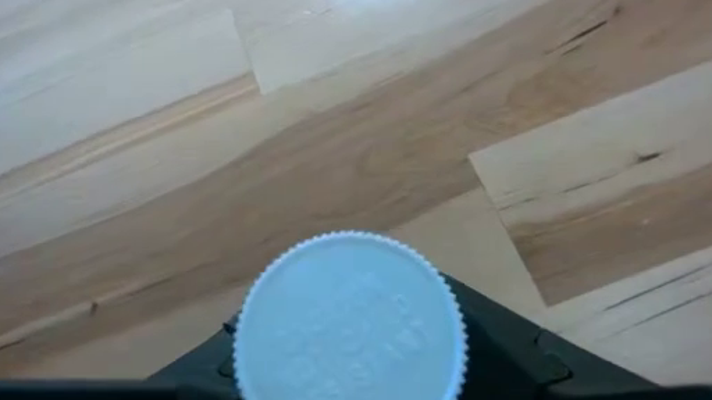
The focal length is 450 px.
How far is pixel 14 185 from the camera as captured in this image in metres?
0.13

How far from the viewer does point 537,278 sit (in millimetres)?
105

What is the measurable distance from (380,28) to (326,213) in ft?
0.20

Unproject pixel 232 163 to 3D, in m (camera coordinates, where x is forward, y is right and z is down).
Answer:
(0.127, -0.035, -0.010)

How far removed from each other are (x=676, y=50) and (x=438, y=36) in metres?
0.06

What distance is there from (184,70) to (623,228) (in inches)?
5.16

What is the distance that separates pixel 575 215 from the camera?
0.11m

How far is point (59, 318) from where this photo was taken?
116 millimetres

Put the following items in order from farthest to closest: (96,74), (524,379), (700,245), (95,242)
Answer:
(96,74)
(95,242)
(700,245)
(524,379)

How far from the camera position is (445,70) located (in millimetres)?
129

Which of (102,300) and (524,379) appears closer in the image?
(524,379)

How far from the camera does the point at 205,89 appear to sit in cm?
13.8

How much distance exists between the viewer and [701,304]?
9.8 centimetres

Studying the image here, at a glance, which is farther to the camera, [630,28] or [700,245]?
[630,28]

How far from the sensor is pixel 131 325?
11.3 cm

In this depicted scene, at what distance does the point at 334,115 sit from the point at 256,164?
2.6 cm

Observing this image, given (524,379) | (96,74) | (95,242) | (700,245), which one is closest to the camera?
(524,379)

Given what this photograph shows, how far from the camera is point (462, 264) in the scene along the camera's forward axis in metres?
0.11

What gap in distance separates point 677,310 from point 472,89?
0.07 meters

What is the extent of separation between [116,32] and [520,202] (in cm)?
14.2

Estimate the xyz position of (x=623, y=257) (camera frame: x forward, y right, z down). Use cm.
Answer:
(10.4, 6.1, 1.3)

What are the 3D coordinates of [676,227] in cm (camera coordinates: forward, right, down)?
(10.5, 7.3, 0.6)

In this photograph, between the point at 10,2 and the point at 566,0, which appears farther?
the point at 10,2
